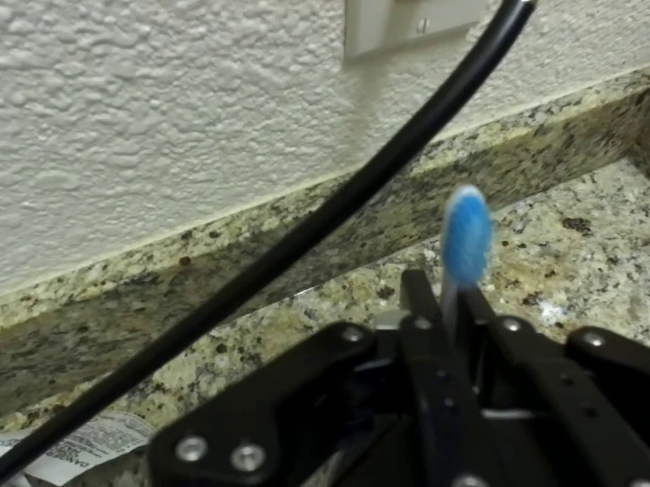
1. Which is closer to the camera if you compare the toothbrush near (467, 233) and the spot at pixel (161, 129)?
The toothbrush near (467, 233).
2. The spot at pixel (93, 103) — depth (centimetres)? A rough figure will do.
18 cm.
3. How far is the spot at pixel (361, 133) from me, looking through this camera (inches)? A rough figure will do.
10 in.
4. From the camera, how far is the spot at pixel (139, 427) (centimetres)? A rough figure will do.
26 cm.
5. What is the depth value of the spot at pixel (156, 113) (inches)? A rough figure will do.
8 in.
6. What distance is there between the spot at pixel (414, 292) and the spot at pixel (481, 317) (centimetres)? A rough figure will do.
2 cm.
